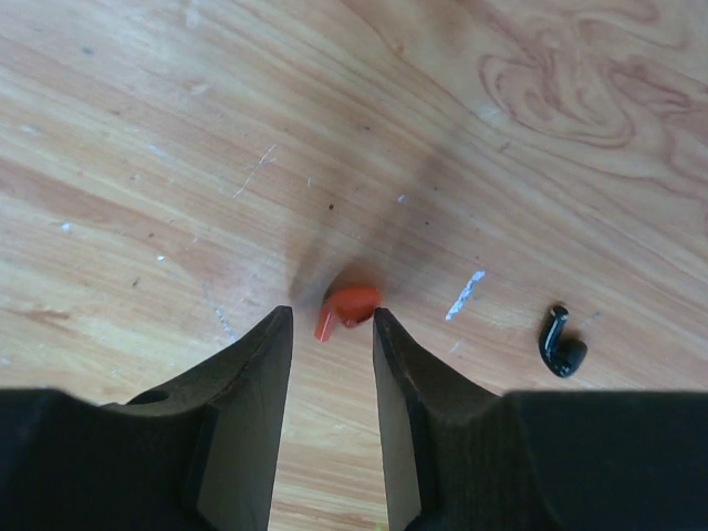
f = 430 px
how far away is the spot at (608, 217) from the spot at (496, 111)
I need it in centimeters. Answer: 5.2 cm or so.
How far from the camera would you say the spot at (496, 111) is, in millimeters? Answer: Roughly 107 mm from the viewpoint.
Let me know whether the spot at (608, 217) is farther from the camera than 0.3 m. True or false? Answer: False
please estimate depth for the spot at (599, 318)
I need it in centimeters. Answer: 15.9 cm from the camera.
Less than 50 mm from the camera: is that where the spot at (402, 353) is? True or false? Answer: False
